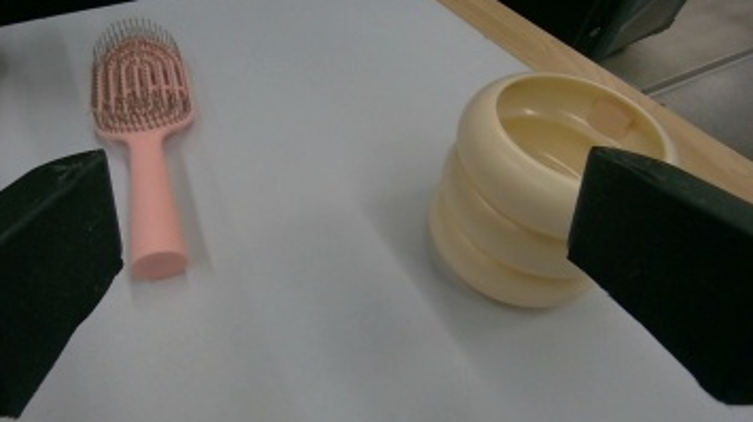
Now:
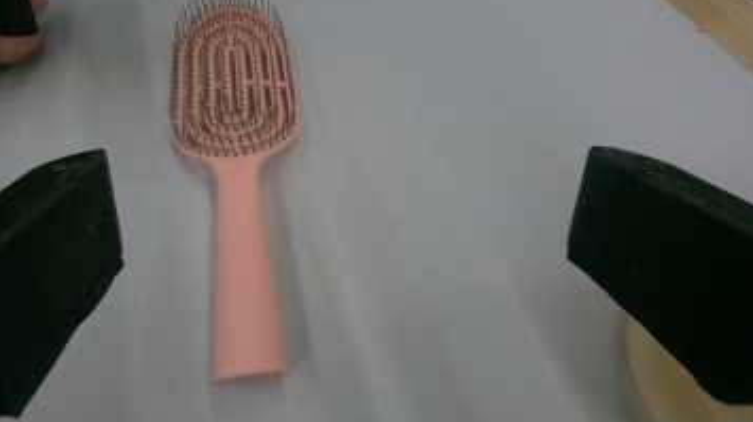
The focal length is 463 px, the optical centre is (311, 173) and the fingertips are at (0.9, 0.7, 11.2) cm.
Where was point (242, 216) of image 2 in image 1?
[149, 165]
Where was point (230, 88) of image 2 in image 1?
[138, 91]
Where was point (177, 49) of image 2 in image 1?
[95, 69]
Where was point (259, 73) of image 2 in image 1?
[162, 81]
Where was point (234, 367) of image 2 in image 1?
[145, 251]
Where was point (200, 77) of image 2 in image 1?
[115, 86]
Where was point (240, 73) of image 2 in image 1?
[147, 82]
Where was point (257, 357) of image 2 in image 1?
[162, 244]
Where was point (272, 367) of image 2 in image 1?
[174, 249]
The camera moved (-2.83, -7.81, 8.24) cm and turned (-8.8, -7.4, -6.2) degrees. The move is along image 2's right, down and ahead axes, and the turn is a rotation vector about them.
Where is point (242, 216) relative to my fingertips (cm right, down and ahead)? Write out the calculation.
In image 1: (149, 165)
Lens distortion: small
Corrected for the turn = (149, 165) rotated by (8.8, 7.4, 6.2) degrees = (217, 81)
Parallax in y = 81 - 216 = -135 px
Pixels from centre = 81 - 173 = -92 px
Depth = (focal length * move down - pixels from centre * move ahead) / parallax = (463 * (-7.81) - (-92) * 8.24) / (-135) = (-3616.03 - (-758.08)) / (-135) = -2857.95 / (-135) = 21.2 cm
Right of the camera = (x - centre x) * depth / focal length = (242 - 311) * 21.2 / 463 = -3.2 cm
Down from the camera = (y - centre y) * depth / focal length = (216 - 173) * 21.2 / 463 = 2.0 cm
Offset = (right, down, depth) - fingertips = (-3.2, 2.0, 21.2) - (0.9, 0.7, 11.2) = (-4.1, 1.3, 10.0) cm
Would the fingertips close on that exact spot? no
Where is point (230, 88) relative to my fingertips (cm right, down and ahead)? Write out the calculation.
In image 1: (138, 91)
Lens distortion: small
Corrected for the turn = (138, 91) rotated by (8.8, 7.4, 6.2) degrees = (211, 4)
Parallax in y = 4 - 88 = -84 px
Pixels from centre = 4 - 173 = -169 px
Depth = (focal length * move down - pixels from centre * move ahead) / parallax = (463 * (-7.81) - (-169) * 8.24) / (-84) = (-3616.03 - (-1392.56)) / (-84) = -2223.47 / (-84) = 26.5 cm
Right of the camera = (x - centre x) * depth / focal length = (230 - 311) * 26.5 / 463 = -4.6 cm
Down from the camera = (y - centre y) * depth / focal length = (88 - 173) * 26.5 / 463 = -4.9 cm
Offset = (right, down, depth) - fingertips = (-4.6, -4.9, 26.5) - (0.9, 0.7, 11.2) = (-5.5, -5.6, 15.3) cm
Would the fingertips close on that exact spot? no
